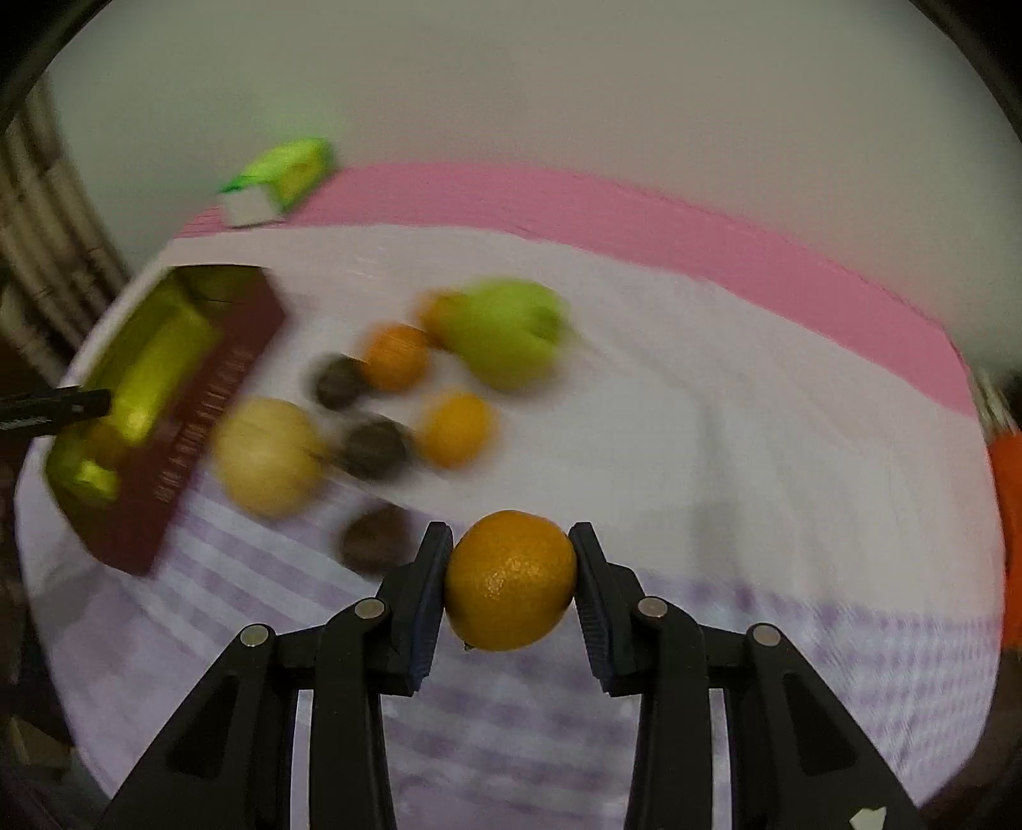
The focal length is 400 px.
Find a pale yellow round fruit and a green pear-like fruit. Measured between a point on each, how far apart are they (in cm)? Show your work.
Pale yellow round fruit: at (267, 447), depth ~ 16.8 cm
Green pear-like fruit: at (509, 324), depth ~ 18.1 cm
Difference in the image plane ~ 13.2 cm
Depth difference = 18.1 - 16.8 = 1.3 cm
Distance = sqrt(difference in the image plane**2 + depth difference**2) = sqrt(13.2**2 + 1.3**2) = 13.3 cm
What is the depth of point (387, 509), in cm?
17.7
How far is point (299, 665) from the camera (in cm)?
6.1
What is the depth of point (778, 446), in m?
0.203
